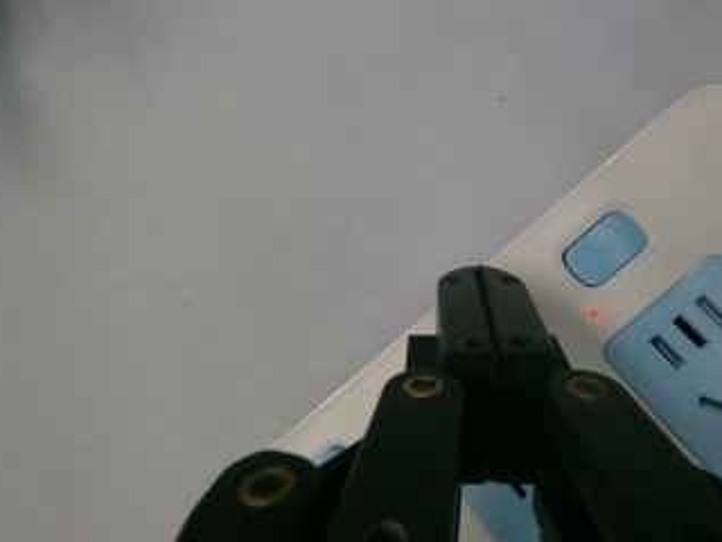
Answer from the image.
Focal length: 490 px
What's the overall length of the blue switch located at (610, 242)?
roughly 18 mm
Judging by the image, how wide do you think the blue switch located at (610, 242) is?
roughly 11 mm
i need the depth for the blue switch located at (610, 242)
roughly 111 mm
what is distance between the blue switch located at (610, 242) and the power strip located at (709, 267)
roughly 21 mm
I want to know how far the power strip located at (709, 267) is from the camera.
roughly 105 mm
